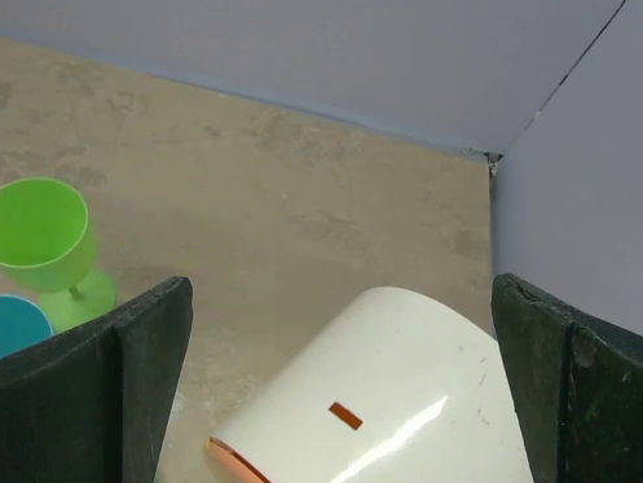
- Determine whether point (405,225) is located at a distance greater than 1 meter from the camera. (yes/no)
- no
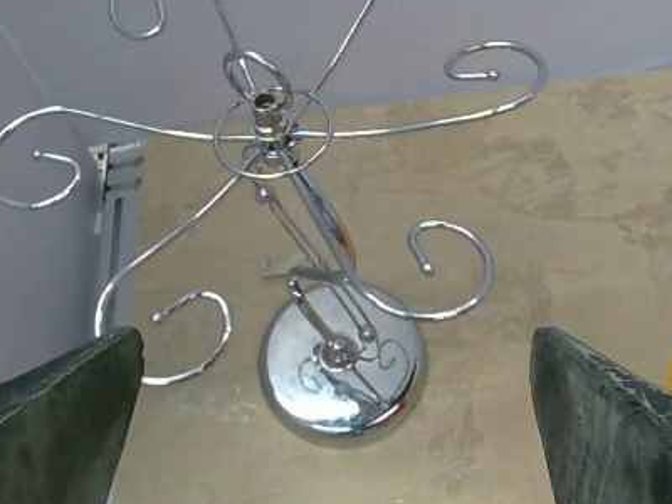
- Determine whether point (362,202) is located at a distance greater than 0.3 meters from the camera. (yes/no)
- yes
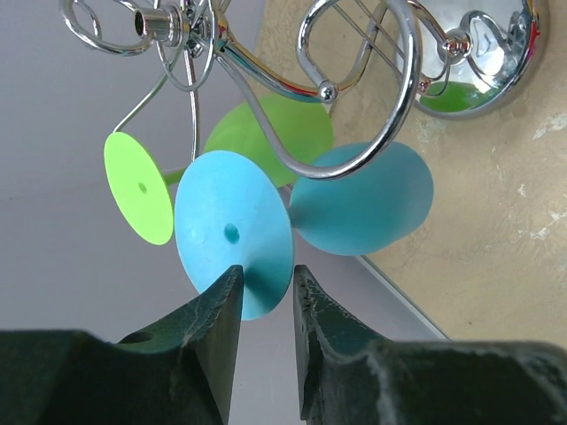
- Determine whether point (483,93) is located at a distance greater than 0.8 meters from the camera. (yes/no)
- no
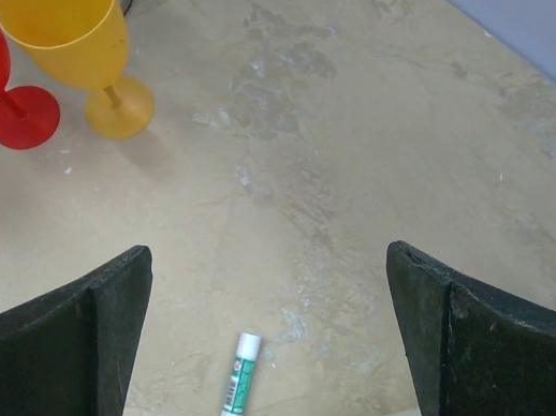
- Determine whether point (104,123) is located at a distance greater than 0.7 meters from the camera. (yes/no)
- no
